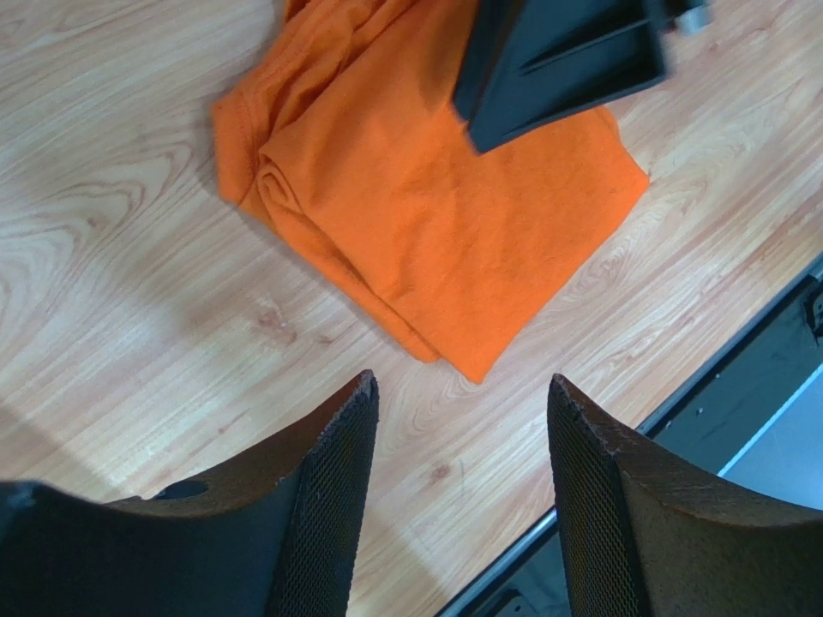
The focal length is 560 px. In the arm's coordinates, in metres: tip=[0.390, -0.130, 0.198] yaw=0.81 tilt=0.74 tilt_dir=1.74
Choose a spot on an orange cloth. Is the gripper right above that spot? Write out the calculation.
Orange cloth: at (450, 234)
Spot straight below the gripper: (306, 260)
Offset right in the picture ≈ 0.079 m
Offset up in the picture ≈ 0.012 m
Picture right, in the arm's axes = (cos(yaw), sin(yaw)) = (cos(0.81), sin(0.81)) = (0.689, 0.724)
Picture up, in the arm's axes = (-sin(yaw), cos(yaw)) = (-0.724, 0.689)
Move = offset right × picture right + offset up × picture up = 0.079 × (0.689, 0.724) + 0.012 × (-0.724, 0.689) = (0.046, 0.065) m
Goal = tip + move = (0.390, -0.130) + (0.046, 0.065) = (0.436, -0.065) m
Length of the move = √(0.046² + 0.065²) = 0.080 m
Lined up (within 0.02 m)? 0.080 ≥ 0.02, so no
